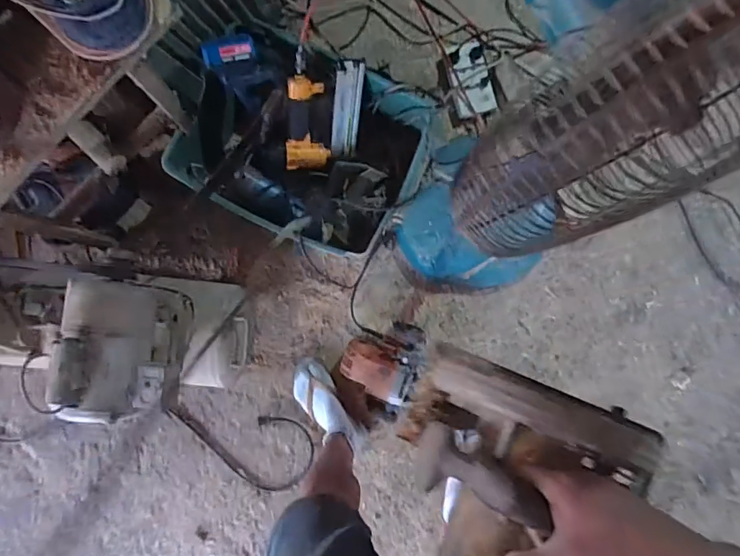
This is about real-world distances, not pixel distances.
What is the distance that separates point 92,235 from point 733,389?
1.656 metres

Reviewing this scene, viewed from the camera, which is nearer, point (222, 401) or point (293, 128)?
point (293, 128)

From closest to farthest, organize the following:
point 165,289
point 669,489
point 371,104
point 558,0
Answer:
point 558,0
point 165,289
point 371,104
point 669,489

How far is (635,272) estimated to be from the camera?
1.306 meters

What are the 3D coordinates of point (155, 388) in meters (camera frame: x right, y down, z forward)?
(-0.413, 0.212, 0.945)

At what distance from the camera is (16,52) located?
799mm

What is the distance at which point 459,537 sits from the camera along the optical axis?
50.7cm

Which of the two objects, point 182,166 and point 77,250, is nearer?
point 182,166

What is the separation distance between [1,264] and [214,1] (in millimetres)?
722

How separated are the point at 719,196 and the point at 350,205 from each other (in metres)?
0.975

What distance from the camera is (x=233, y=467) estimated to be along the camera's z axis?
4.277ft

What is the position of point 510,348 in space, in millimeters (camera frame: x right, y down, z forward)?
(373, 186, 1302)

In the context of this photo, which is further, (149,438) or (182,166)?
(149,438)

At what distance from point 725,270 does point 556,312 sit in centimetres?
46.0

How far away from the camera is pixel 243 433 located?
4.308ft

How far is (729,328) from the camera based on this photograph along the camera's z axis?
1.285 meters

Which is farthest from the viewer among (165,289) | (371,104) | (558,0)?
(371,104)

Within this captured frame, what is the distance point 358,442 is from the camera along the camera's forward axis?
1246 millimetres

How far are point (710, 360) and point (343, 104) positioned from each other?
1133 millimetres

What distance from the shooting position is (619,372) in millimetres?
1288

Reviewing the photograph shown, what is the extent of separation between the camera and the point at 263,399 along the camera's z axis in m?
1.324

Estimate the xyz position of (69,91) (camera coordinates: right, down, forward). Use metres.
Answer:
(-0.493, -0.305, 0.807)

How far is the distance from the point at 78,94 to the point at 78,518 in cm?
108.7
